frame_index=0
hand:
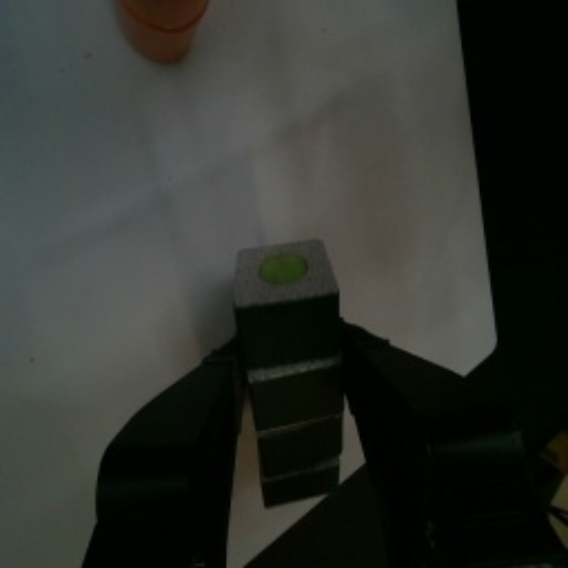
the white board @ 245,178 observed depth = 0.188 m
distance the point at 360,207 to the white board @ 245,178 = 0.073 m
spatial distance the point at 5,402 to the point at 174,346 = 0.080 m
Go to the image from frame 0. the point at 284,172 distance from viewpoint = 0.195 m
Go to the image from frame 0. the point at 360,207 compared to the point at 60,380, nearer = the point at 60,380
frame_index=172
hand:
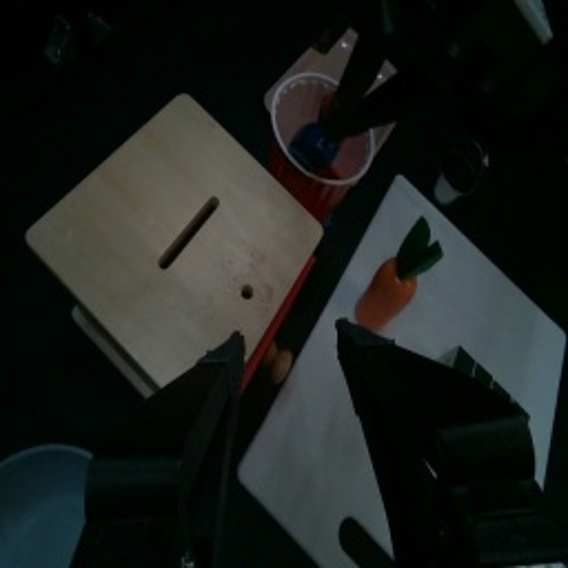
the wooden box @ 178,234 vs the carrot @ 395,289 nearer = the wooden box
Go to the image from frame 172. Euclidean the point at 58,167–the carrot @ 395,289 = 0.358 m
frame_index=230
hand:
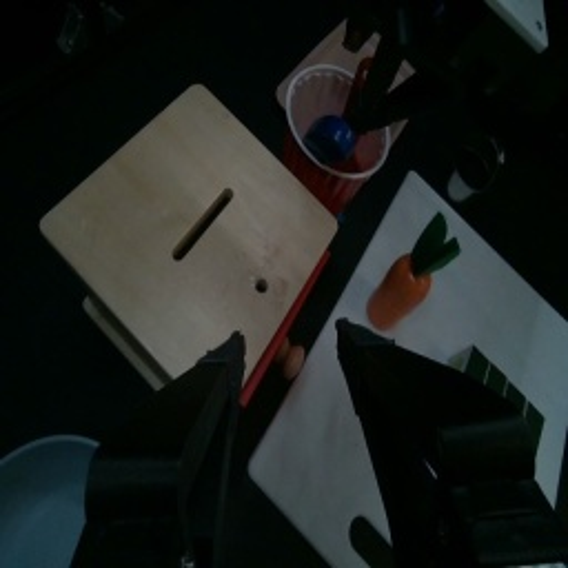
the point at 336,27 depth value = 0.523 m
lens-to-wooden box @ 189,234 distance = 0.239 m
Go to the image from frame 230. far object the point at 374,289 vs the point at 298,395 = the point at 374,289
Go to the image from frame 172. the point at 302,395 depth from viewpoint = 0.341 m
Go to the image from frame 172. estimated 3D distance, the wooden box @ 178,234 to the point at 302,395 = 0.172 m
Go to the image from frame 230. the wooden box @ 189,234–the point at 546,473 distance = 0.422 m
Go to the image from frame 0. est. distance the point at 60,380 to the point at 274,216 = 0.128 m
